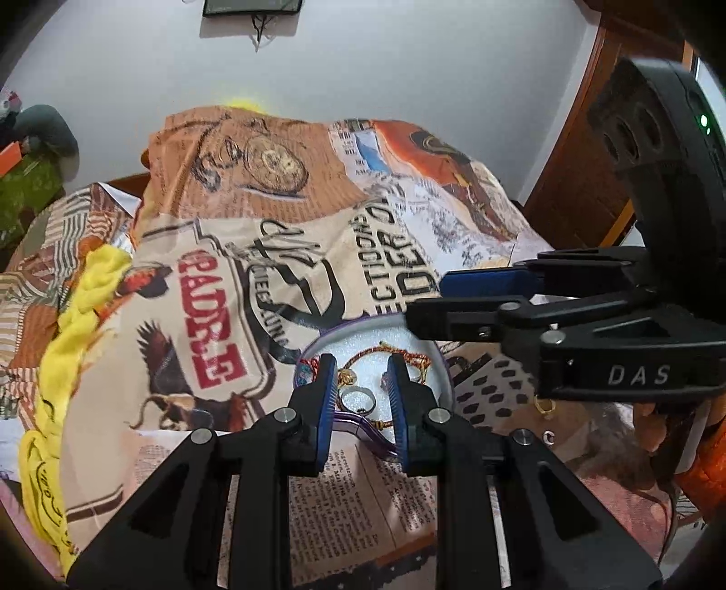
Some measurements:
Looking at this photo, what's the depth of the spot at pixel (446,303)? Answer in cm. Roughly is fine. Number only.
11
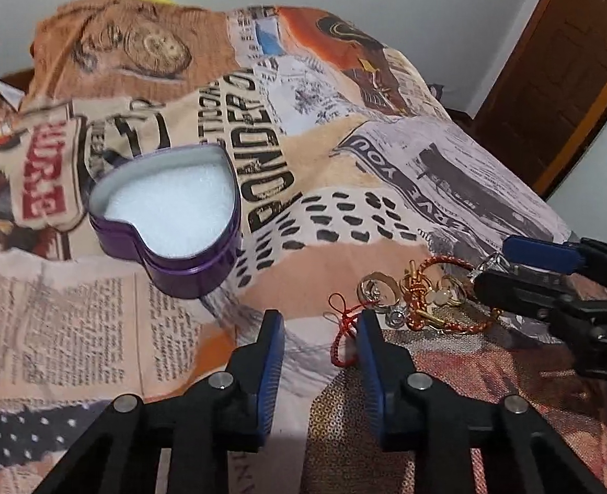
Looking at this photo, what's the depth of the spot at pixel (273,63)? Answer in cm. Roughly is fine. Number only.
39
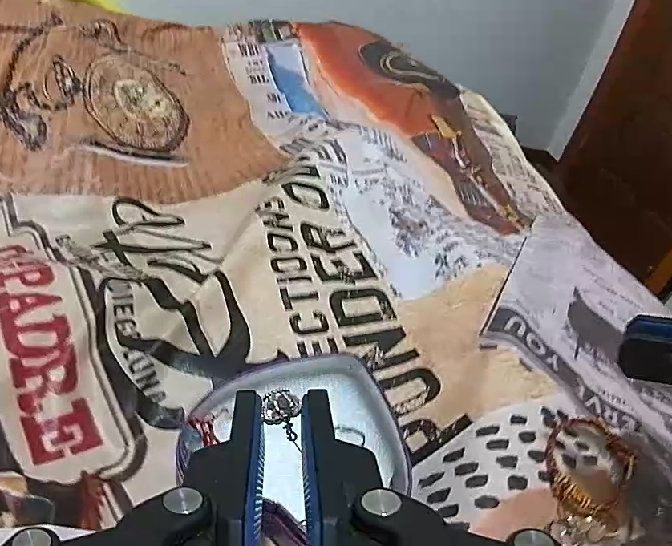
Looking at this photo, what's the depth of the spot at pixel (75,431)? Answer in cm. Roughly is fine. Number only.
20
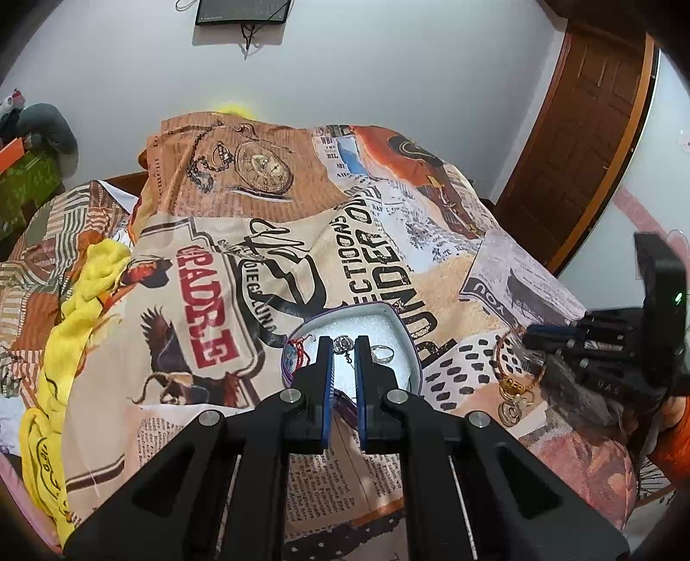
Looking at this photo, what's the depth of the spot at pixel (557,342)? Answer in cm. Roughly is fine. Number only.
17
